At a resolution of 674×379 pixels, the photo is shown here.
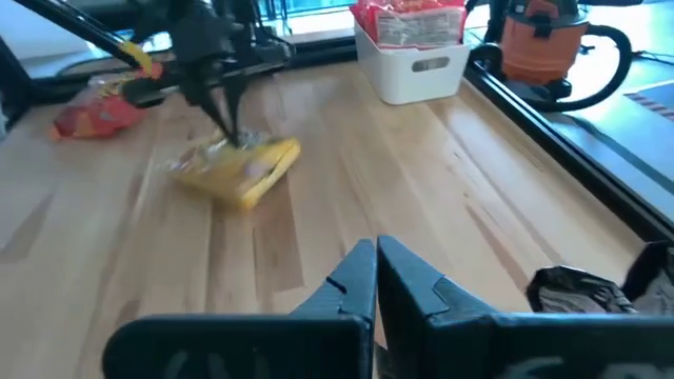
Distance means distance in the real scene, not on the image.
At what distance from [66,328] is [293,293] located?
0.191 metres

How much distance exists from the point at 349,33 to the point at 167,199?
49.3 cm

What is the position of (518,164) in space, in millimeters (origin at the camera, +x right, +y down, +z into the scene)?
(210, -31, 409)

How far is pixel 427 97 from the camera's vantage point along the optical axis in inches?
20.47

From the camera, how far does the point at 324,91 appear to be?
22.35 inches

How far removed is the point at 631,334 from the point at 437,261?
291 millimetres

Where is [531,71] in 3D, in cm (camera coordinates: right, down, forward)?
(115.3, -73.4, 208.5)

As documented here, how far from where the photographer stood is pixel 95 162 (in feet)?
1.480

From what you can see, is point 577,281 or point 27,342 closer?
point 577,281

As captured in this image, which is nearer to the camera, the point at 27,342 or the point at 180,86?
the point at 27,342

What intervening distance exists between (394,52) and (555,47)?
2009mm

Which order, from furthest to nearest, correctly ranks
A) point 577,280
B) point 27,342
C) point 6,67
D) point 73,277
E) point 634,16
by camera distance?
point 634,16, point 6,67, point 73,277, point 27,342, point 577,280

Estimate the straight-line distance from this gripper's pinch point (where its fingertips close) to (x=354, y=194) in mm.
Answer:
277

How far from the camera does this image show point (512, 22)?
202.3cm

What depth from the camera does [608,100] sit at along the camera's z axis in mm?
2074

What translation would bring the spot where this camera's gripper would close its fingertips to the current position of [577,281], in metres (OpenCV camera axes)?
(0.109, 0.028, 0.063)

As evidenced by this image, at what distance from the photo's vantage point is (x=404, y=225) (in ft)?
1.143

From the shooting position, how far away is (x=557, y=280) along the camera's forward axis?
178 millimetres

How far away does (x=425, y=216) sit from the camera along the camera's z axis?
0.357 meters

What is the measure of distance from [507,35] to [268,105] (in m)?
2.073

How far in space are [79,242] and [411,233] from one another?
1.126ft

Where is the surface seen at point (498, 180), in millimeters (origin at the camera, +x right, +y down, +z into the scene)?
(178, -11, 391)

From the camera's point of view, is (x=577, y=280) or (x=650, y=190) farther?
(x=650, y=190)

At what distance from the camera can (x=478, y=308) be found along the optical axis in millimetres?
61

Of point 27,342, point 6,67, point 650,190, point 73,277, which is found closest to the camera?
point 27,342

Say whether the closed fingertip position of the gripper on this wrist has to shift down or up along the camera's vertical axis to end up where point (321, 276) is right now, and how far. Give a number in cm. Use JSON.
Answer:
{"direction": "down", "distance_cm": 6.0}

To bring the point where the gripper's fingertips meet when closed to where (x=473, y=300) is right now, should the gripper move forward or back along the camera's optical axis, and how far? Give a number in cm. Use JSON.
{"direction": "back", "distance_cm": 4.4}
